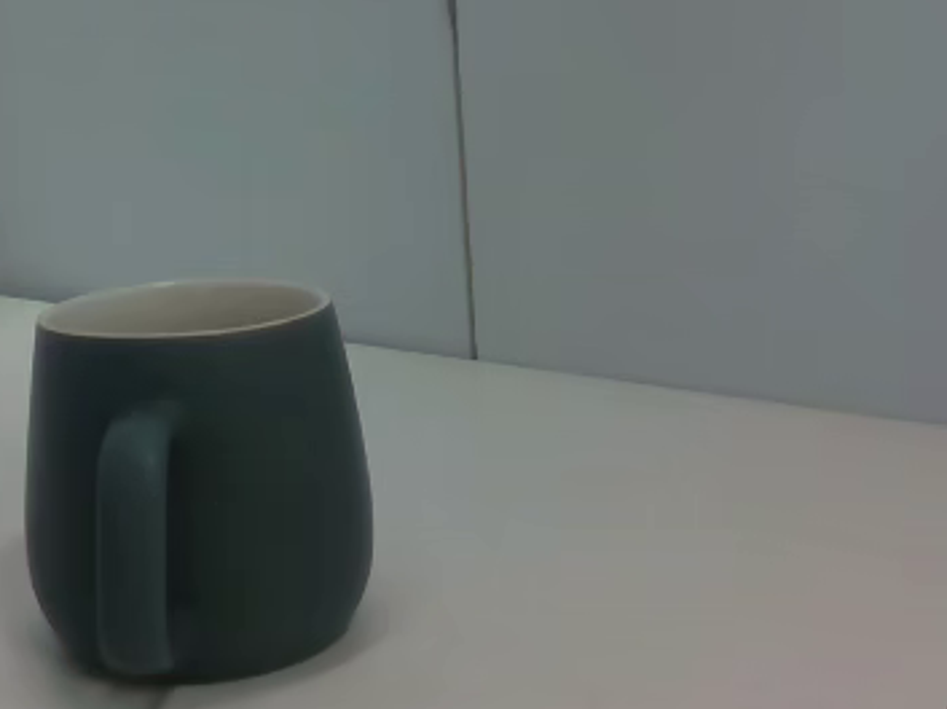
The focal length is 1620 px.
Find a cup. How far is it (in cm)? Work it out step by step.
Position in the image: (197, 452)
Endpoints: (28, 482), (368, 482)
Size in the image = 368 − 28 = 340 px
Real size ≈ 8.8 cm
Depth = focal length × real size / size in the image = 1620 × 8.8 / 340 = 41.9 cm
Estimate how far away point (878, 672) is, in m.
0.380
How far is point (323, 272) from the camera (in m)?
0.790
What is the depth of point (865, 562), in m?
0.454
